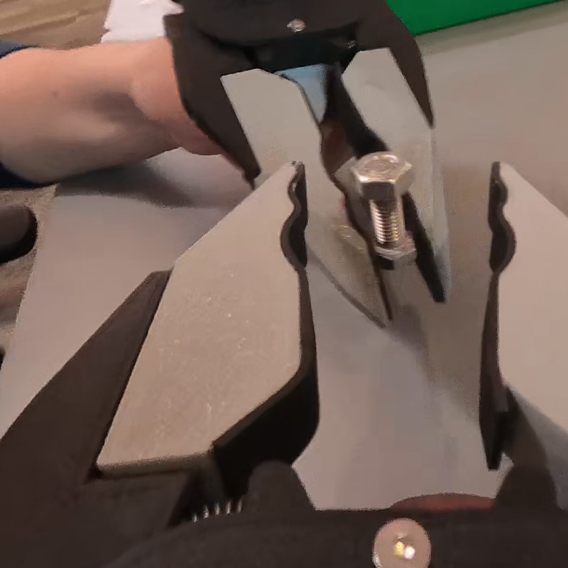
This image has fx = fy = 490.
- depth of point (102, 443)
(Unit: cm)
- 7.4 cm from the camera.
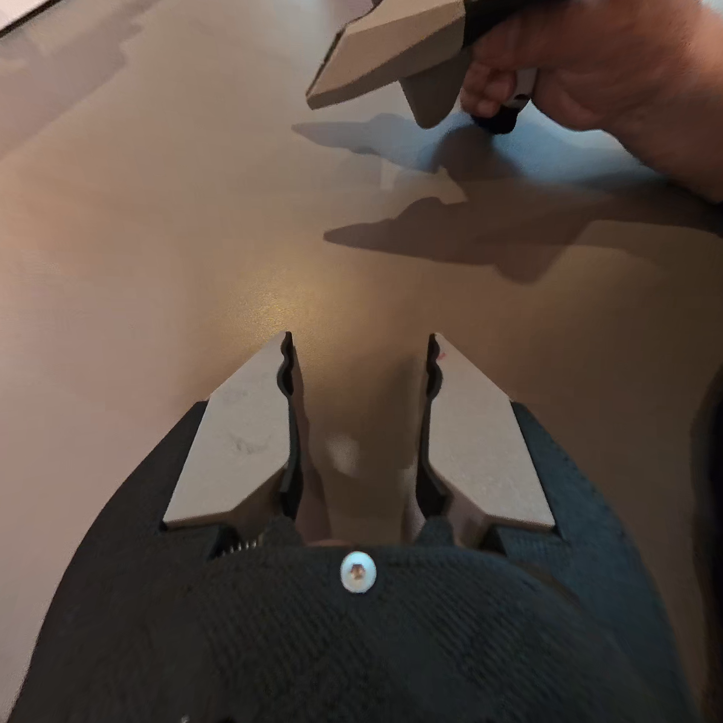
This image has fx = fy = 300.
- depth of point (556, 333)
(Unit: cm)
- 18.3 cm from the camera.
